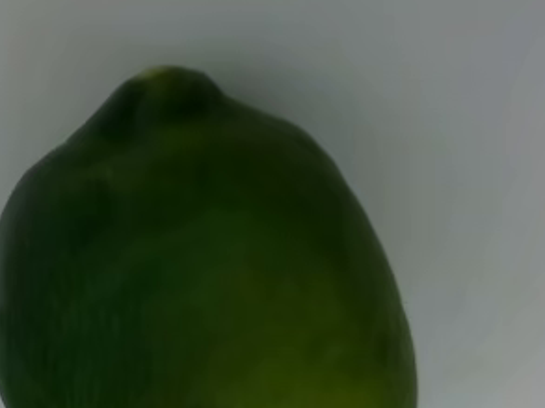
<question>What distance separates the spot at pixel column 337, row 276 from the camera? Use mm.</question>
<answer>Roughly 166 millimetres from the viewpoint.</answer>
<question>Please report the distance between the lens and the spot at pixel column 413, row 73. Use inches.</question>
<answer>8.7 inches.</answer>
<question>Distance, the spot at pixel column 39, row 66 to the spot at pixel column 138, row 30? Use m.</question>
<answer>About 0.019 metres, straight-line.</answer>
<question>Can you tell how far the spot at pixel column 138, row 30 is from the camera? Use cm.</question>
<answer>21.1 centimetres, roughly.</answer>
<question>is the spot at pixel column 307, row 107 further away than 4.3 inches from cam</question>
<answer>yes</answer>
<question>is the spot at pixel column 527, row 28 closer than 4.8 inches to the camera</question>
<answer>no</answer>
